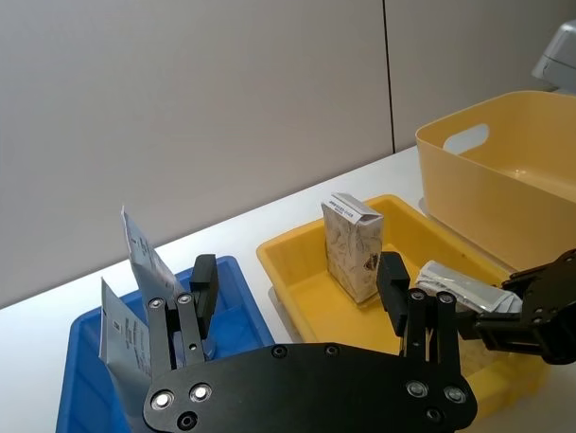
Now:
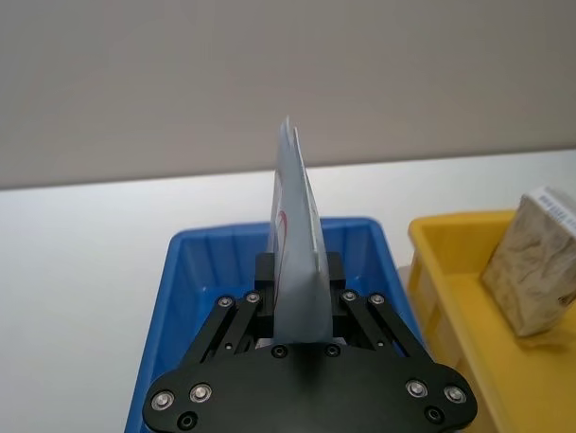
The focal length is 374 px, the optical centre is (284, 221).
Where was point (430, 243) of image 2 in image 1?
[279, 258]
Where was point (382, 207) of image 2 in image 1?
[251, 243]
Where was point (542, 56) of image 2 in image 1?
[329, 101]
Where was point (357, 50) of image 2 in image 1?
[189, 132]
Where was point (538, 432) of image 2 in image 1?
hidden
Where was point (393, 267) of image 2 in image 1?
[247, 284]
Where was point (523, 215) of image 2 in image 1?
[327, 217]
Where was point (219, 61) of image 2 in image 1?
[78, 169]
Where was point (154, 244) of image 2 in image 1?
[61, 337]
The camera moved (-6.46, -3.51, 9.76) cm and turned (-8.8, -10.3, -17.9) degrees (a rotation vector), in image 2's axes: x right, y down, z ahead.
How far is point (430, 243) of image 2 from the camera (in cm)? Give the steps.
Match in image 1: (279, 258)
Lens distortion: small
Corrected for the turn = (279, 258) rotated by (8.8, 10.3, 17.9) degrees = (343, 208)
Parallax in x = 343 − 430 = -87 px
Pixels from centre = 343 − 284 = 59 px
Depth = (focal length × move right − pixels from centre × move ahead) / parallax = (374 × (-6.46) − 59 × 9.76) / (-87) = (-2416.04 − 575.84) / (-87) = -2991.88 / (-87) = 34.4 cm
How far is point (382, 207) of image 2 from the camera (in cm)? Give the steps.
Match in image 1: (251, 243)
Lens distortion: small
Corrected for the turn = (251, 243) rotated by (8.8, 10.3, 17.9) degrees = (321, 185)
Parallax in x = 321 − 382 = -61 px
Pixels from centre = 321 − 284 = 37 px
Depth = (focal length × move right − pixels from centre × move ahead) / parallax = (374 × (-6.46) − 37 × 9.76) / (-61) = (-2416.04 − 361.12) / (-61) = -2777.16 / (-61) = 45.5 cm
